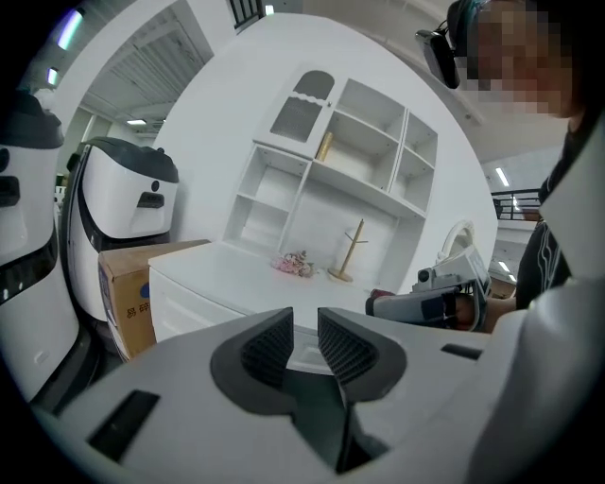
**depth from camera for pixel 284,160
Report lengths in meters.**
Somewhere near 0.657 m.

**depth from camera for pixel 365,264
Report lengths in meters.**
Somewhere near 0.931 m.

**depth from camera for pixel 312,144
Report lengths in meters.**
Somewhere near 0.575 m.

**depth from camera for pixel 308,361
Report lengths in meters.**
Somewhere near 0.311 m.

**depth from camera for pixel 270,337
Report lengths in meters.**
Somewhere near 0.077 m.

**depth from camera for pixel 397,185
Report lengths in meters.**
Somewhere near 0.871 m.

